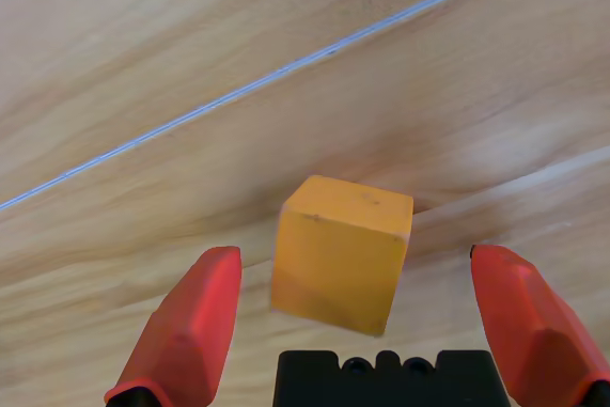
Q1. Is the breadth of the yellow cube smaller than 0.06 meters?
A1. yes

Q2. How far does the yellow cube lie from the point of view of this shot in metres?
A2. 0.12 meters

